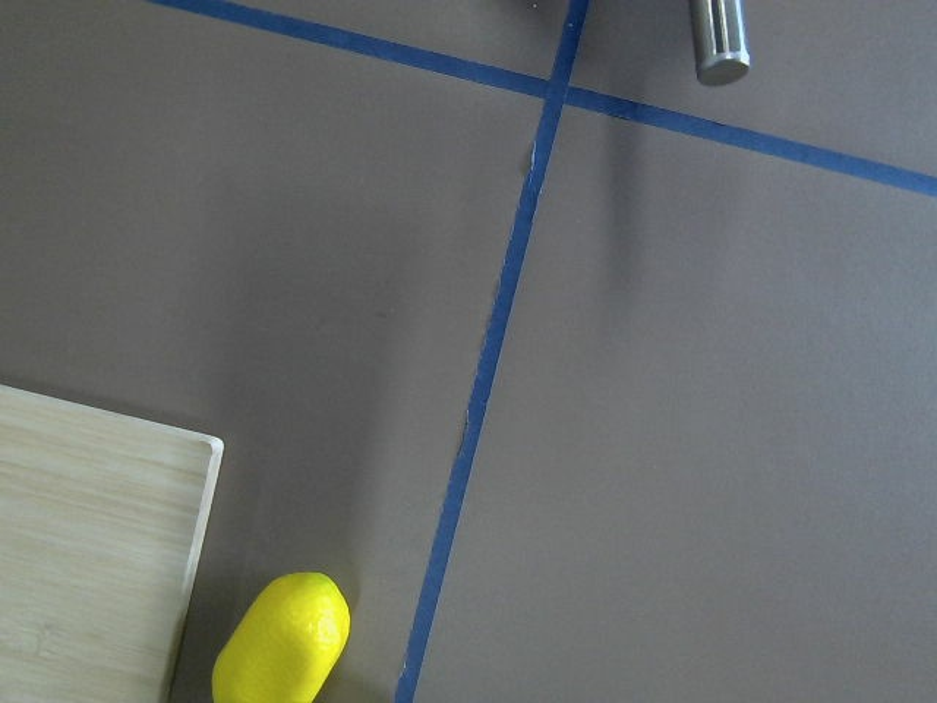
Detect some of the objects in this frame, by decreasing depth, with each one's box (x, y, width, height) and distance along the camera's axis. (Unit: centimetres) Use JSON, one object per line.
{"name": "light wooden board", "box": [0, 385, 223, 318], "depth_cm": 36.7}
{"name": "yellow toy fruit", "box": [212, 573, 138, 130], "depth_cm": 33.2}
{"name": "silver metal cylinder", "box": [690, 0, 61, 85], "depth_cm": 25.3}

